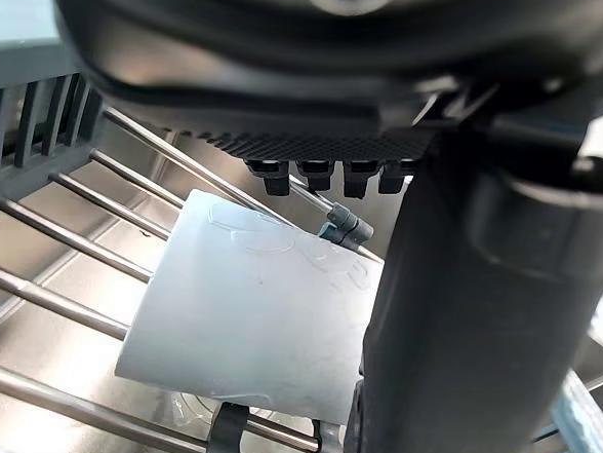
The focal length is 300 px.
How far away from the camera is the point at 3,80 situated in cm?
15.0

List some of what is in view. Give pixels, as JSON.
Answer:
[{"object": "pale grey cup", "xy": [249, 311]}]

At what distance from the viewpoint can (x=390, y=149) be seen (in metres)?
0.066

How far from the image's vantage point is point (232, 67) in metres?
0.047

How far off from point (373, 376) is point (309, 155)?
51 mm

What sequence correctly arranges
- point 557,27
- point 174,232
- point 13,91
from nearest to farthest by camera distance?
1. point 557,27
2. point 174,232
3. point 13,91

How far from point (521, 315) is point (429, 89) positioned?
3.6cm

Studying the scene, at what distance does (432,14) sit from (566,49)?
1.9cm

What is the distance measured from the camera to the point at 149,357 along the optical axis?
0.104 m

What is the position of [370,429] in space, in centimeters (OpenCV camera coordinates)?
(1.4, 4.1, 5.9)

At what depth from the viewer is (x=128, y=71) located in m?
0.049

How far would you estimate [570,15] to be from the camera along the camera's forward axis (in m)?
0.036

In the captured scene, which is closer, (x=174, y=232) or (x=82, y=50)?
(x=82, y=50)

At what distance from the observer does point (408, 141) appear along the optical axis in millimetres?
61

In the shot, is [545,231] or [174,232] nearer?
[545,231]

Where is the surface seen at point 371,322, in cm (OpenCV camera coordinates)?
(1.5, 2.0, 6.3)

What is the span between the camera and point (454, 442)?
0.051 metres
